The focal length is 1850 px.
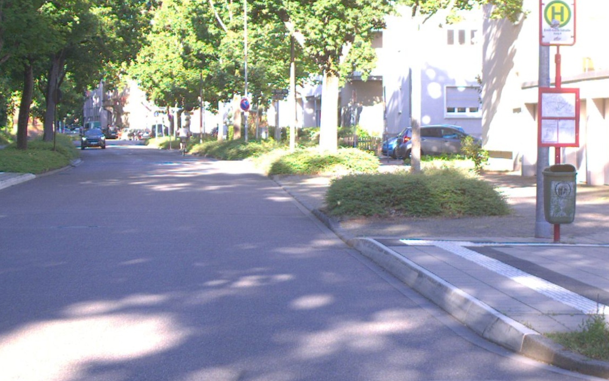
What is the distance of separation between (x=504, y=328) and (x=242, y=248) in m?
9.60

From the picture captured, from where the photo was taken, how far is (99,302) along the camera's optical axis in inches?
610

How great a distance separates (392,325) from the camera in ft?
46.3

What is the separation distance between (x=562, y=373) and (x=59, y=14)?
4744cm

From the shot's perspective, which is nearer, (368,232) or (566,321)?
(566,321)

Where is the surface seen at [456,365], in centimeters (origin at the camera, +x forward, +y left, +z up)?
(1187, -97, -111)

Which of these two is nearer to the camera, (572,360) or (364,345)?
(572,360)

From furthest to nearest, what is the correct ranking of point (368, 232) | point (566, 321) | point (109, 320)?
point (368, 232) > point (109, 320) > point (566, 321)

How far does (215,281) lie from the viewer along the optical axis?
17779 millimetres

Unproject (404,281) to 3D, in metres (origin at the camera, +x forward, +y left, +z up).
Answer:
(18.24, -0.98, -0.89)

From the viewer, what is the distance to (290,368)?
1150cm

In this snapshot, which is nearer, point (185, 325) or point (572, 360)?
point (572, 360)

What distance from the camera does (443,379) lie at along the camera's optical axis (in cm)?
1123

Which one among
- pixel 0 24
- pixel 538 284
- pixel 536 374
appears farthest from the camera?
pixel 0 24

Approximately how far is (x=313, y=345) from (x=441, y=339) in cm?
104

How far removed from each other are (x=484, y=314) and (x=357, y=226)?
1317 centimetres

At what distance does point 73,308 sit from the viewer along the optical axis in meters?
15.0

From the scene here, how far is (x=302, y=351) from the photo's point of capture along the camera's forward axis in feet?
40.6

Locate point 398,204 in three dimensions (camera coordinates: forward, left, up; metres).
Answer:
(29.30, -1.48, -0.22)

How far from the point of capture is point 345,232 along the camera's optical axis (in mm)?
26802

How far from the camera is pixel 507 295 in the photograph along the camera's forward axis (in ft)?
49.3

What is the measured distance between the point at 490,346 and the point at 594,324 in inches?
29.7

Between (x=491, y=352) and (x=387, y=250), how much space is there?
963 centimetres
